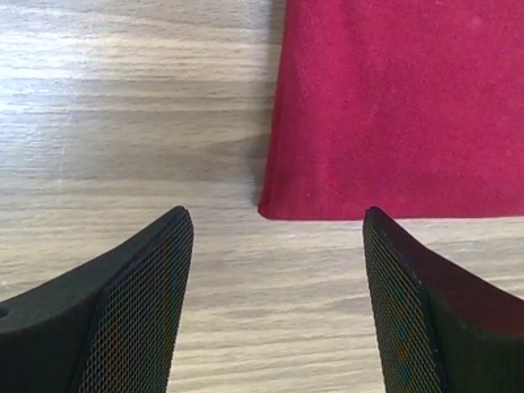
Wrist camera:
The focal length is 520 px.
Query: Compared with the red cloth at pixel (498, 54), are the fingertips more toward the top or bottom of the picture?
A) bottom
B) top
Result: A)
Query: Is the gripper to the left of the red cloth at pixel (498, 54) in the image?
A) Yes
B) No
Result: A)
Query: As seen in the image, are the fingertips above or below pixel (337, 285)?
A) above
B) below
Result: A)
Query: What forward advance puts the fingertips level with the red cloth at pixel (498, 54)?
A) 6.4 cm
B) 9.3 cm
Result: A)
